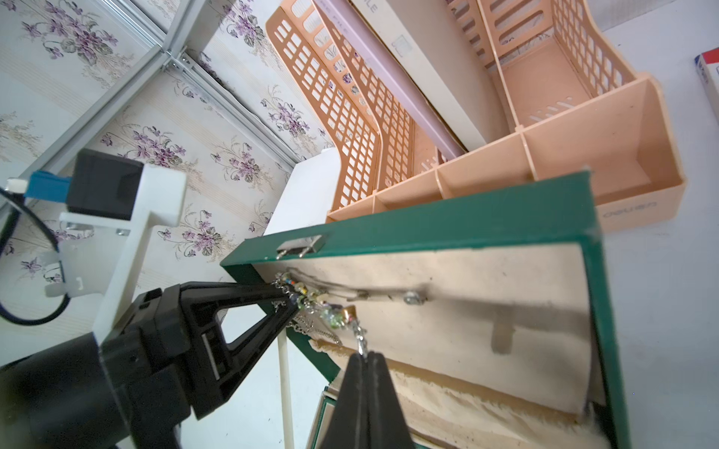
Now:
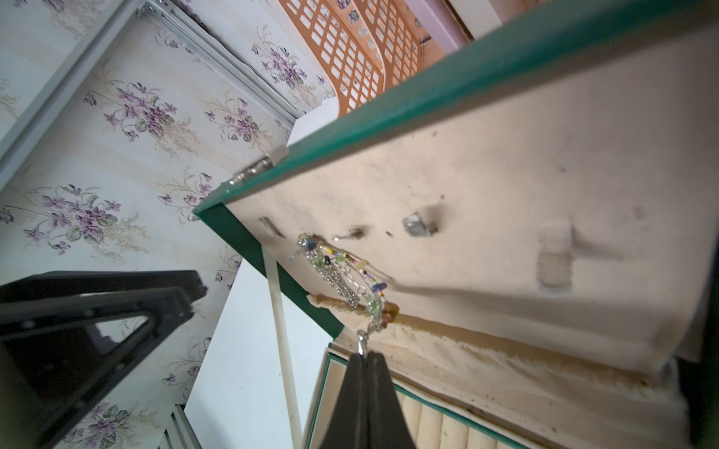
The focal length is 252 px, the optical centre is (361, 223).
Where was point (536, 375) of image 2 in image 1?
[503, 417]
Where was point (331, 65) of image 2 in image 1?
[336, 129]
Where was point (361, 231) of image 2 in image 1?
[367, 293]
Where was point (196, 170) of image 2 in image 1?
[198, 207]
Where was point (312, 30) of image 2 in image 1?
[321, 101]
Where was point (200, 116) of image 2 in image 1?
[207, 157]
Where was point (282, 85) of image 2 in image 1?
[285, 133]
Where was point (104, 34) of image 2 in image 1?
[129, 86]
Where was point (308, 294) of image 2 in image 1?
[310, 339]
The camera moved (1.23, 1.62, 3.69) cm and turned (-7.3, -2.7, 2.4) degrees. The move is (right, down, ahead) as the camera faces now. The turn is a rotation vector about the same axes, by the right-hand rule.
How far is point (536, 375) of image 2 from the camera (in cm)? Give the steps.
Match in image 1: (503, 417)
Lens distortion: small, but non-square pixels can throw off triangulation
Depth ≈ 11.7 cm
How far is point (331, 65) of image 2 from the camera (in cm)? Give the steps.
Match in image 1: (336, 129)
Lens distortion: small, but non-square pixels can throw off triangulation
Depth ≈ 36.2 cm
